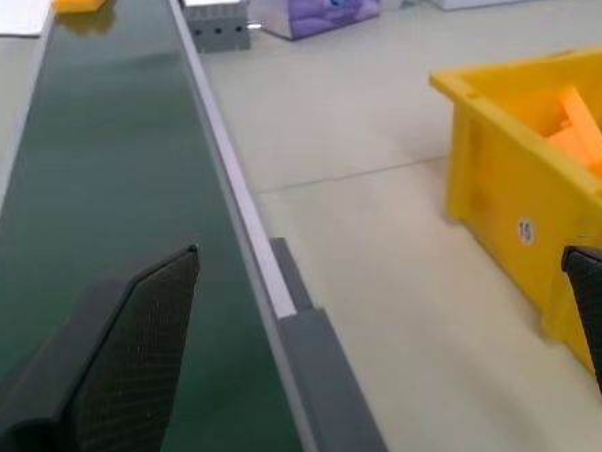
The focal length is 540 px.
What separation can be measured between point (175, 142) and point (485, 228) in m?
0.15

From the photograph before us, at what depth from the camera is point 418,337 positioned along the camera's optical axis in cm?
22.8

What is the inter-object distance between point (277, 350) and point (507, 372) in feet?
0.38

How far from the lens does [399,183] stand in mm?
322

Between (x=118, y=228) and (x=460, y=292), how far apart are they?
0.15 m

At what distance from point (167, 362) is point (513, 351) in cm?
17.0

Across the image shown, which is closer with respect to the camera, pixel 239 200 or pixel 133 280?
pixel 133 280

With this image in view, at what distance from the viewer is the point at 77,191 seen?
8.14 inches

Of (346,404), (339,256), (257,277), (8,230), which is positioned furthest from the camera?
(339,256)

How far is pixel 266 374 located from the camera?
13.2 centimetres

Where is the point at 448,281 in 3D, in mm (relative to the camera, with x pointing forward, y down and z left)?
(253, 27, -70)

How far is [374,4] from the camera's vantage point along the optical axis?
0.57 m

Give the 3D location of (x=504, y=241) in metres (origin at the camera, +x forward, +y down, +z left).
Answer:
(0.246, 0.007, -0.095)

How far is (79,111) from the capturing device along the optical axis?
0.877 ft

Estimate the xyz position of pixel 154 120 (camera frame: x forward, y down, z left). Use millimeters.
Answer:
(251, -48, 67)

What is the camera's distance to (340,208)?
1.011ft

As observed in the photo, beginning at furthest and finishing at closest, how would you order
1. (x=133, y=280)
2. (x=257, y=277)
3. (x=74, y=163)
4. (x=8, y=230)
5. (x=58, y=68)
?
(x=58, y=68)
(x=74, y=163)
(x=8, y=230)
(x=257, y=277)
(x=133, y=280)

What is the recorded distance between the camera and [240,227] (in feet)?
0.59

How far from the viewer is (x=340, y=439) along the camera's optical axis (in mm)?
116

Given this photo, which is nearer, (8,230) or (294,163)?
(8,230)

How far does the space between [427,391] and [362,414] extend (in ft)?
0.31

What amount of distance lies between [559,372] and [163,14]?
1.164ft
